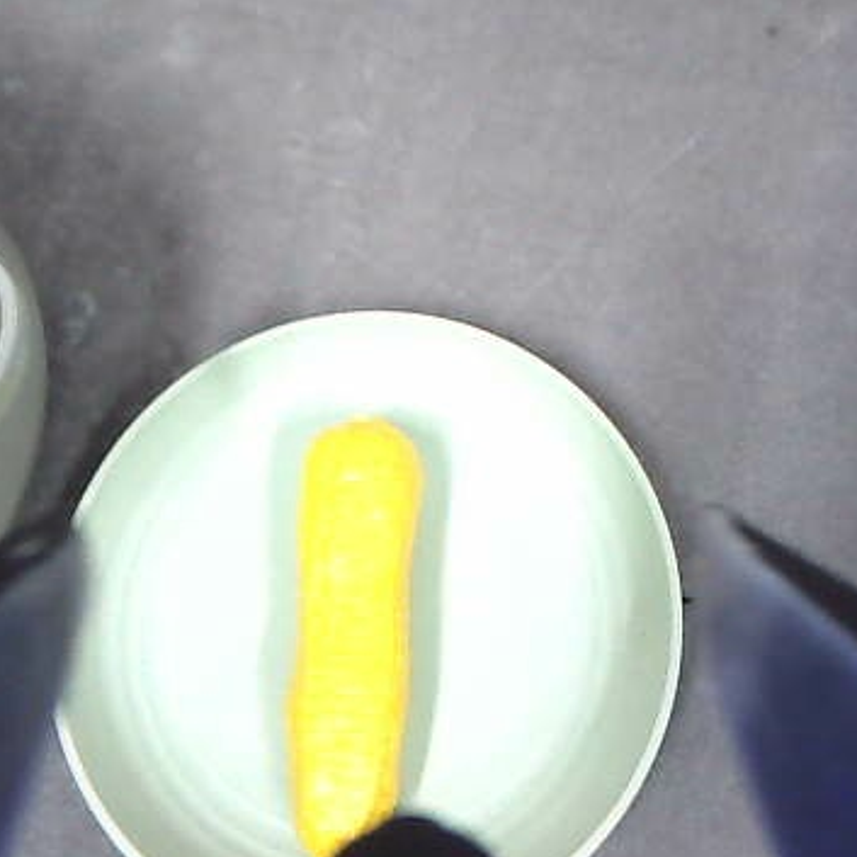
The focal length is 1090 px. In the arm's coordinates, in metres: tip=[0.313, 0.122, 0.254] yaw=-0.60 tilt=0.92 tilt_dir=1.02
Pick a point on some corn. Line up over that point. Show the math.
Corn: pixel (353, 630)
Going straight down, the gripper lands at: (428, 813)
Gap right in the picture: about -0.022 m
Gap up in the picture: about 0.046 m
Picture right, in the arm's axes = (cos(yaw), sin(yaw)) = (cos(-0.60), sin(-0.60)) = (0.825, -0.565)
Picture up, in the arm's axes = (-sin(yaw), cos(yaw)) = (0.565, 0.825)
Move = gap right * picture right + gap up * picture up = -0.022 * (0.825, -0.565) + 0.046 * (0.565, 0.825) = (0.008, 0.050) m
Target = tip + move = (0.313, 0.122) + (0.008, 0.050) = (0.321, 0.172) m
Length of the move = sqrt(0.008^2 + 0.050^2) = 0.051 m
Lined up to begin with (within 0.02 m)? 0.051 >= 0.02, so no
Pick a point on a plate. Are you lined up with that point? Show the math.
Plate: pixel (571, 520)
Going straight down, the gripper lands at: (428, 813)
Gap right in the picture: about 0.049 m
Gap up in the picture: about 0.089 m
Picture right, in the arm's axes = (cos(yaw), sin(yaw)) = (cos(-0.60), sin(-0.60)) = (0.825, -0.565)
Picture up, in the arm's axes = (-sin(yaw), cos(yaw)) = (0.565, 0.825)
Move = gap right * picture right + gap up * picture up = 0.049 * (0.825, -0.565) + 0.089 * (0.565, 0.825) = (0.091, 0.046) m
Target = tip + move = (0.313, 0.122) + (0.091, 0.046) = (0.404, 0.168) m
Length of the move = sqrt(0.091^2 + 0.046^2) = 0.102 m
Lined up (within 0.02 m)? 0.102 >= 0.02, so no
